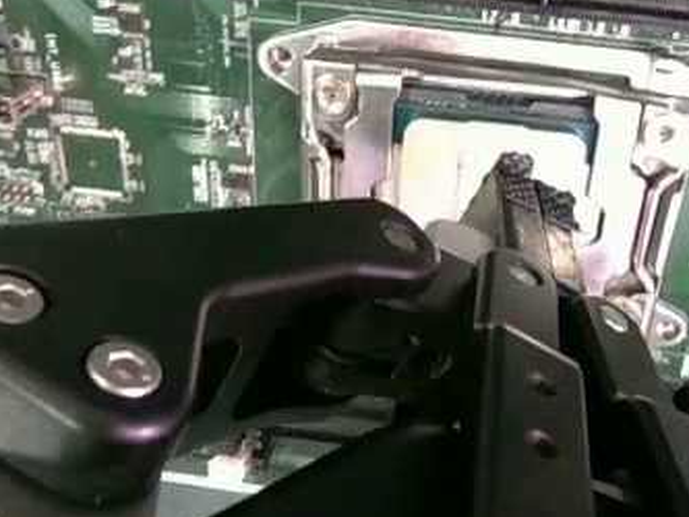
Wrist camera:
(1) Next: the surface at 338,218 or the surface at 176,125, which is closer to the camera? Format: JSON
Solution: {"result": "surface at 338,218"}
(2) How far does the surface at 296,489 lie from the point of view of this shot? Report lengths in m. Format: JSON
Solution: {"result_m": 0.075}
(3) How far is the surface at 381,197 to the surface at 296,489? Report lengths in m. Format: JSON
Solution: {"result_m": 0.112}
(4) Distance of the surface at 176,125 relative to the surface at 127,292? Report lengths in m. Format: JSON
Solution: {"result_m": 0.115}
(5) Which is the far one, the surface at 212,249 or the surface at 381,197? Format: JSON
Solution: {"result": "surface at 381,197"}
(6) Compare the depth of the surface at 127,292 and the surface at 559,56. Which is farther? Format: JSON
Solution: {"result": "surface at 559,56"}
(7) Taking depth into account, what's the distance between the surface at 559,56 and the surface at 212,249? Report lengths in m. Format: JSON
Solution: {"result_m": 0.099}
